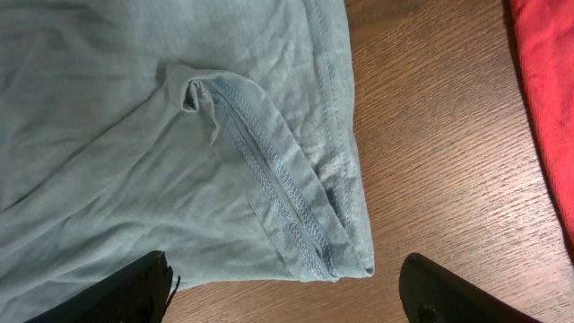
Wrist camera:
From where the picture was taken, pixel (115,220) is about 20 centimeters away.
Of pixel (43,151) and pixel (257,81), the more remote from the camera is pixel (43,151).
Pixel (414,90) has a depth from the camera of 16 centimeters.
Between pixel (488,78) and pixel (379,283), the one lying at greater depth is pixel (379,283).
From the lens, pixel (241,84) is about 17 centimeters away.
